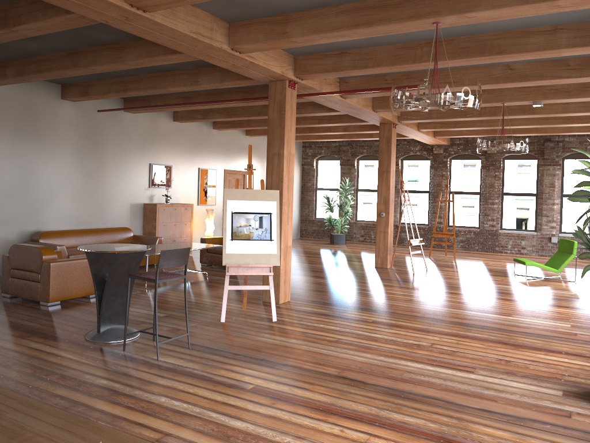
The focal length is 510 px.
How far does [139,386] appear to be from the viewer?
13.0ft

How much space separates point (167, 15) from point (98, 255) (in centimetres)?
253

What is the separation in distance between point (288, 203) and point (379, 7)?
10.3 feet

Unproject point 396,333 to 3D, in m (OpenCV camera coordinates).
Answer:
(1.14, 1.52, 5.74)

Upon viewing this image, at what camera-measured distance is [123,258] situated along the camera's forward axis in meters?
5.08

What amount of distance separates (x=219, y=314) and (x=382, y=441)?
3.48 metres

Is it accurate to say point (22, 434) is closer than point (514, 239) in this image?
Yes

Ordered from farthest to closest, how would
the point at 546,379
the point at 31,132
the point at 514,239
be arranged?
1. the point at 514,239
2. the point at 31,132
3. the point at 546,379

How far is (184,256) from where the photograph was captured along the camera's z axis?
4.86 metres

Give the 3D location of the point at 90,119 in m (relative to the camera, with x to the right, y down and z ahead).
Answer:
(-4.00, -1.53, 9.96)

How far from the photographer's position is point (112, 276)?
5.09m

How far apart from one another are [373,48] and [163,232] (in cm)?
673

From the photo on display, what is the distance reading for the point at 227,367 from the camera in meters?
4.44

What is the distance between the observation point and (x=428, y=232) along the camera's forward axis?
15.3 meters

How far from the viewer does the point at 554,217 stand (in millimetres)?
13613

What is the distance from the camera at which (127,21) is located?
4.76m

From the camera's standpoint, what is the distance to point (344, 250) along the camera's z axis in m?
14.1

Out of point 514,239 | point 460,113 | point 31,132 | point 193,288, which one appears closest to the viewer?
point 460,113

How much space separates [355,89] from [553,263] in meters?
5.83

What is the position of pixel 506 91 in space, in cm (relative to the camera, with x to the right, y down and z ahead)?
(346, -174, 833)

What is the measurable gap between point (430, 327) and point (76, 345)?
388 cm

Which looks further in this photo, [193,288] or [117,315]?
[193,288]

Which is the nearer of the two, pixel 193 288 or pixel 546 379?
pixel 546 379
